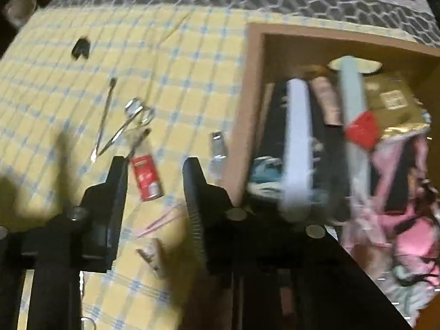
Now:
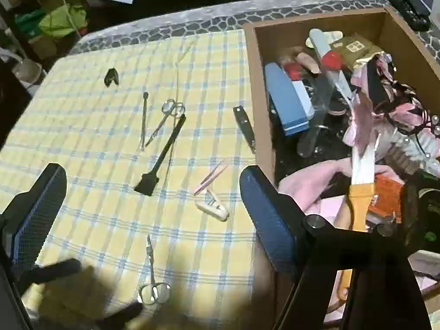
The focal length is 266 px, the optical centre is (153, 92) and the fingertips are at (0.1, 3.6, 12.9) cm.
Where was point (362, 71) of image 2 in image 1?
[393, 150]
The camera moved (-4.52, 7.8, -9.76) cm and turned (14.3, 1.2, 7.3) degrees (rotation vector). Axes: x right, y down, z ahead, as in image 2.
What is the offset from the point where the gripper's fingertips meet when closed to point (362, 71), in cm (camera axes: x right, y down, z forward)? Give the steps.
Same point in image 1: (393, 150)
Lens distortion: too large to triangulate
Depth by eye: about 22.6 cm
Right of the camera: about 23.1 cm
Down from the camera: about -2.3 cm
From the fingertips = (right, down, depth) - fingertips = (23.1, -2.3, 22.6) - (0.1, 3.6, 12.9) = (23.0, -5.9, 9.7) cm
Between the fingers? no
